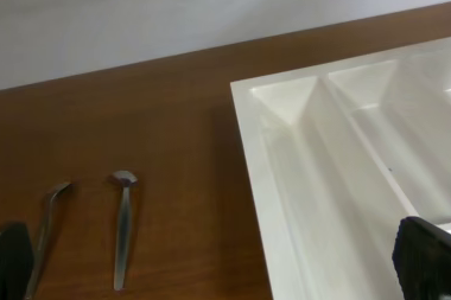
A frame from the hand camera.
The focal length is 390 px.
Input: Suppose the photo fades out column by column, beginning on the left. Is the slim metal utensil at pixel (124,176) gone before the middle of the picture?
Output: Yes
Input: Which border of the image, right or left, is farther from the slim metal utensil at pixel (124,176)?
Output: Right
